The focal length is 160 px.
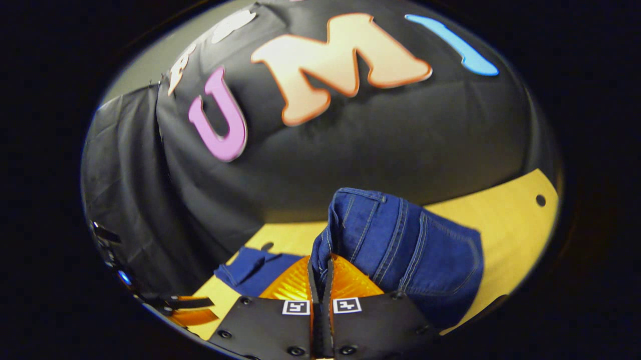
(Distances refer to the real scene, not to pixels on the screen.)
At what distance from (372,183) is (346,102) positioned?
208mm

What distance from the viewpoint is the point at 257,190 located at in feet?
1.322

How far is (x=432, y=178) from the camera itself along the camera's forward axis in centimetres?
30.2

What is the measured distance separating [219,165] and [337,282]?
1.444ft

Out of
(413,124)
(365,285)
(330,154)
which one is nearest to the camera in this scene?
(365,285)

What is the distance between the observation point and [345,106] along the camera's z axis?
0.272 meters

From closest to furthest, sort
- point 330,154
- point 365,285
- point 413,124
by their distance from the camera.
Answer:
point 365,285 < point 413,124 < point 330,154

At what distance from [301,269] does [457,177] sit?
1.272 feet

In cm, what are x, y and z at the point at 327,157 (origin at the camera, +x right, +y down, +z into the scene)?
(1.3, -6.5, 34.3)

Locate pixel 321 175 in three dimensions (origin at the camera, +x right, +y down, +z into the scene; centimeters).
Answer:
(0.1, -2.3, 37.0)

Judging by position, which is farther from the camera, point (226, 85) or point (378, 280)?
point (226, 85)

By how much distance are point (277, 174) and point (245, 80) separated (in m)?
0.280

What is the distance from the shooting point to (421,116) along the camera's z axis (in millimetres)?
234

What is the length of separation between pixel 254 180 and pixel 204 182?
210mm

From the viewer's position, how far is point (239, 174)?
0.382 m

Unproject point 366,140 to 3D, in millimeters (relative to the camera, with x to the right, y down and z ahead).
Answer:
(90, -100, 300)

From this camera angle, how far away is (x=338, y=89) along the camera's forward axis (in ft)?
0.833

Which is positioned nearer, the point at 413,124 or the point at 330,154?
the point at 413,124

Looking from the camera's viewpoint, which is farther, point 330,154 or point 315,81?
point 330,154

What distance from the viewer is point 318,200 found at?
0.407 m

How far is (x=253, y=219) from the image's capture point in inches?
18.54

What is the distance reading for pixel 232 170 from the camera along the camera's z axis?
0.382m

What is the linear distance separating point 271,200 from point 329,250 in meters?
0.330
